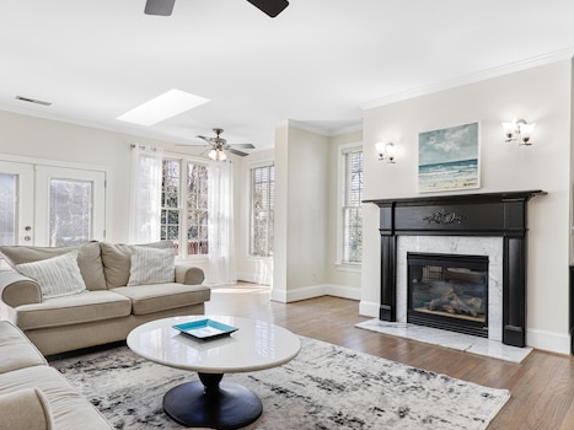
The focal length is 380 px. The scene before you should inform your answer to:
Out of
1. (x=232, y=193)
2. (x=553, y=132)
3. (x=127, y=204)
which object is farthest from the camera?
(x=232, y=193)

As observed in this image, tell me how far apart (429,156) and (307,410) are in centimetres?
300

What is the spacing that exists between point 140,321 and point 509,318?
353 cm

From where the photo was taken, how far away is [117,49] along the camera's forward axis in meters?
3.63

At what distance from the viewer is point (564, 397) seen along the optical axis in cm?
237

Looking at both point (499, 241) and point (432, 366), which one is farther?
point (499, 241)

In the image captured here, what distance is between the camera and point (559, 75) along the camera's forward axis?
3240 mm

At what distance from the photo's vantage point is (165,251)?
14.9 ft

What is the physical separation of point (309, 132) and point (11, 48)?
3640 millimetres

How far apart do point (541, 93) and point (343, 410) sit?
3293 mm

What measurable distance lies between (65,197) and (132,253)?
2.13 meters

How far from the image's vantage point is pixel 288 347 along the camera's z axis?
2247 mm

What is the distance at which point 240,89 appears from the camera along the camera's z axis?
4497 millimetres

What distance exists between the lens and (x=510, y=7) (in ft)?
8.70

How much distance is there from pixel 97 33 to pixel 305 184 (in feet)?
11.0

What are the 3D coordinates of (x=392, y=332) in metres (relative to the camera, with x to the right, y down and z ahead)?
(1.14, 1.26, 3.93)

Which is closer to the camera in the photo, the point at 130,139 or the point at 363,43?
the point at 363,43

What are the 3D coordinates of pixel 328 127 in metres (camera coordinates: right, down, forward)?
(0.68, -1.39, 5.99)

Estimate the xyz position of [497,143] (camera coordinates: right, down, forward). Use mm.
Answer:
(2121, -724, 3632)

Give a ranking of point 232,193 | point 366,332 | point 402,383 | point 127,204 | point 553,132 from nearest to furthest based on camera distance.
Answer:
point 402,383 → point 553,132 → point 366,332 → point 127,204 → point 232,193

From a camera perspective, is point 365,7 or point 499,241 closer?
point 365,7

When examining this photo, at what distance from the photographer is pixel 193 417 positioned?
7.14ft

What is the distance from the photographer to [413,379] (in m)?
2.71
